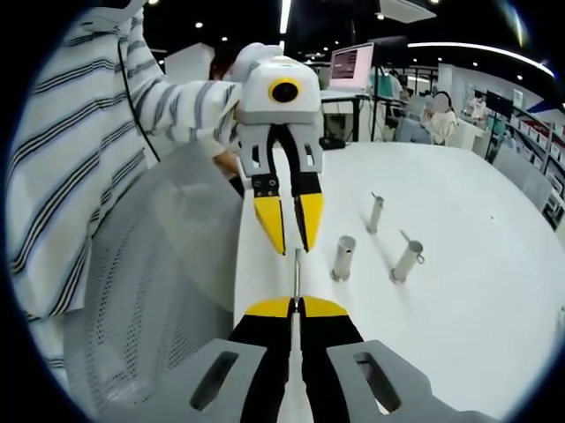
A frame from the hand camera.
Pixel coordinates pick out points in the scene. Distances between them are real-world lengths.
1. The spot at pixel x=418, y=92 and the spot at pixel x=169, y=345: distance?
The distance is about 603.2 centimetres.
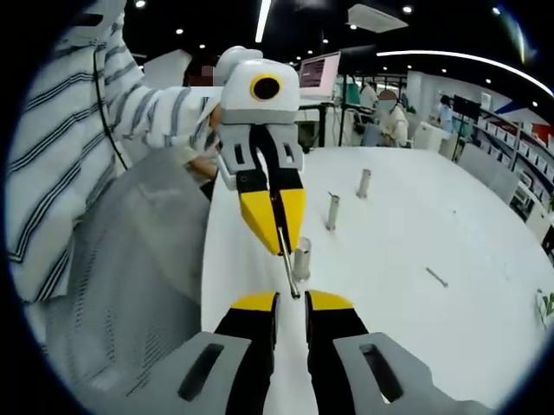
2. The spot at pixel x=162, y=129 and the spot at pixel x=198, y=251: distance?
The distance is about 21.2 centimetres.
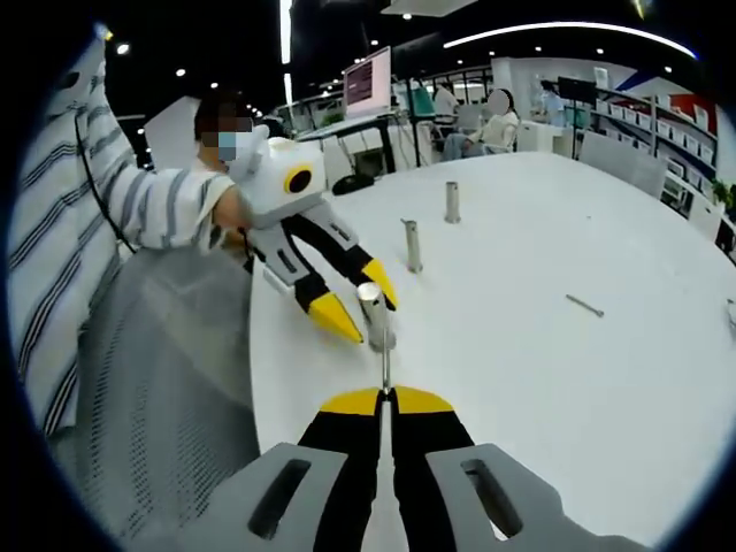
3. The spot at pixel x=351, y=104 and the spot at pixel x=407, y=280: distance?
The distance is about 85.7 centimetres.
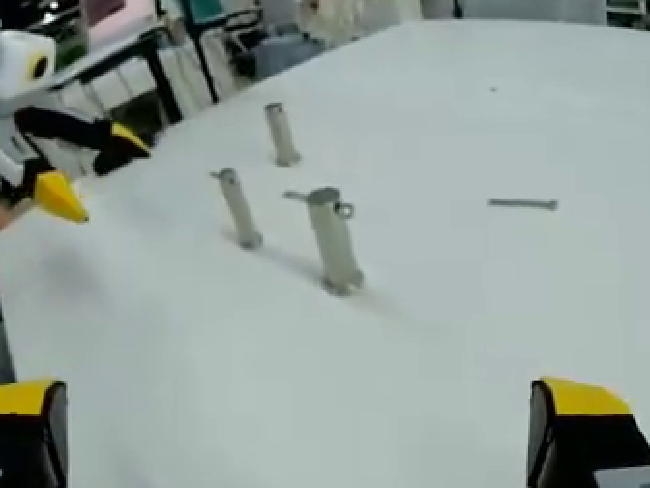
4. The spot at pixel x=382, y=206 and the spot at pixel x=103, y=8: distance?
The distance is about 85.4 centimetres.
